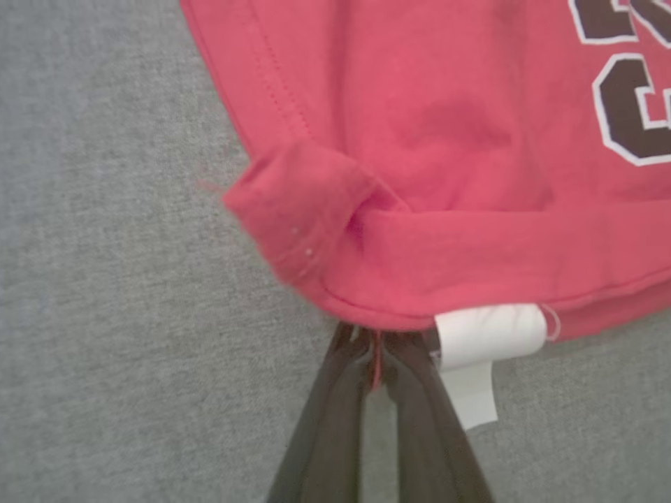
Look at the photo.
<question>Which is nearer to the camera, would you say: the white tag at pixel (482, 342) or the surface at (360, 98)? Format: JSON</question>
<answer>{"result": "white tag at pixel (482, 342)"}</answer>
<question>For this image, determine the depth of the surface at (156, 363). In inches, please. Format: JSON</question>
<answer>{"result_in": 3.7}</answer>
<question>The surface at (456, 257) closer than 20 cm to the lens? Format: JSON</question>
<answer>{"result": true}</answer>
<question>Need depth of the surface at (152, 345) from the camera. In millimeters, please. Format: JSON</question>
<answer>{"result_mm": 95}</answer>
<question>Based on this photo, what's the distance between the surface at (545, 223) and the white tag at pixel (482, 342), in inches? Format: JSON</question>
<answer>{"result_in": 1.6}</answer>
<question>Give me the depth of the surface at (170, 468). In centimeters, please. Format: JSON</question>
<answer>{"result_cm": 9.3}</answer>
